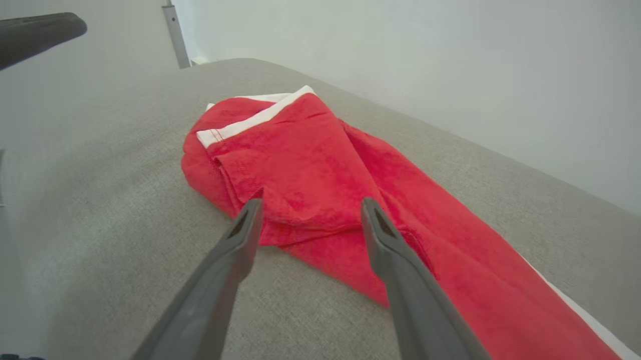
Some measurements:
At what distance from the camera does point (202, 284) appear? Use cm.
6.7 cm
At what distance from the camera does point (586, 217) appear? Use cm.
21.8 cm
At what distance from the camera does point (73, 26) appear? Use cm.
19.7 cm
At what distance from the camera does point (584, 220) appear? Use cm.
21.5 cm
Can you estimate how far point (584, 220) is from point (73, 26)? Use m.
0.488 m
